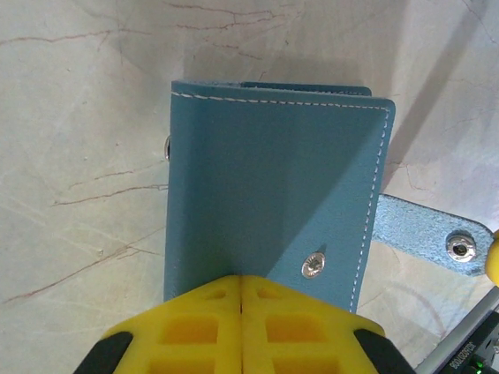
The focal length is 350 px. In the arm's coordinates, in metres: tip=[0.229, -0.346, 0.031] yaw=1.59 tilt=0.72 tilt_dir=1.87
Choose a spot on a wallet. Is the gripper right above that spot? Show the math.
Wallet: at (276, 162)
Going straight down, the gripper lands at: (211, 273)
Error right in the picture ≈ 0.009 m
Error up in the picture ≈ 0.035 m
Picture right, in the arm's axes = (cos(yaw), sin(yaw)) = (cos(1.59), sin(1.59)) = (-0.019, 1.000)
Picture up, in the arm's axes = (-sin(yaw), cos(yaw)) = (-1.000, -0.019)
Move = error right × picture right + error up × picture up = 0.009 × (-0.019, 1.000) + 0.035 × (-1.000, -0.019) = (-0.035, 0.008) m
Target = tip + move = (0.229, -0.346) + (-0.035, 0.008) = (0.194, -0.338) m
Distance to move = √((-0.035)² + 0.008²) = 0.036 m
Lined up (within 0.02 m)? 0.036 ≥ 0.02, so no
